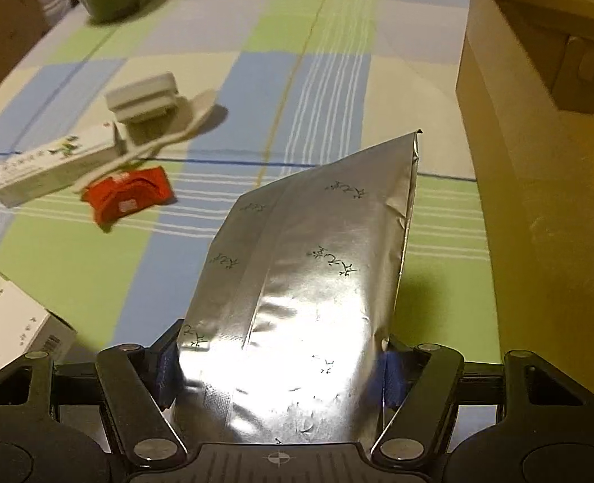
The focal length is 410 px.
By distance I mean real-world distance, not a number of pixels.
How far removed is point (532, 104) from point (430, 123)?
6.50 inches

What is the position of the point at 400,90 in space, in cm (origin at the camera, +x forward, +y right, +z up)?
(38.2, 10.2, 14.5)

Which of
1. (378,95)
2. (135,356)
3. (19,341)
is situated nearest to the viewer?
(135,356)

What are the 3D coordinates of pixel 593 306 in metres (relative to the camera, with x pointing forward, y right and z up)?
(0.130, 0.113, -0.025)

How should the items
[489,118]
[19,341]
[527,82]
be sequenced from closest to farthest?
[19,341]
[527,82]
[489,118]

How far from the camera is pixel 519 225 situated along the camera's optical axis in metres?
0.215

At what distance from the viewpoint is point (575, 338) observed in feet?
0.465

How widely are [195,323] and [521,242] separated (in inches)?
7.14

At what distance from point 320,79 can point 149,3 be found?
1.177 feet

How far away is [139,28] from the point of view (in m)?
0.498

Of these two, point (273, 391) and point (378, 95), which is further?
point (378, 95)

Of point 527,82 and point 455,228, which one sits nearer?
point 527,82

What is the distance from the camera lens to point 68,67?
0.456m

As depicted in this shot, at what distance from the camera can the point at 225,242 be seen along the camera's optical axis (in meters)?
0.137

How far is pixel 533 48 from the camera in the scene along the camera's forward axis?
31.1 cm

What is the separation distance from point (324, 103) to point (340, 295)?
29.7 cm

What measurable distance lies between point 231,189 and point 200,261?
0.217 ft

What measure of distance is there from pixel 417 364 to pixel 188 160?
0.949 feet

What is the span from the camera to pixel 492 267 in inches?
10.35

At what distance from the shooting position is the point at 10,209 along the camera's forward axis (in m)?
0.322

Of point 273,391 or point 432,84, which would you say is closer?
point 273,391

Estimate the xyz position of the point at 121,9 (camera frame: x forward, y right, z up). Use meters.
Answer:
(0.507, -0.252, 0.337)

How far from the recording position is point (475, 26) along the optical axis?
288 millimetres
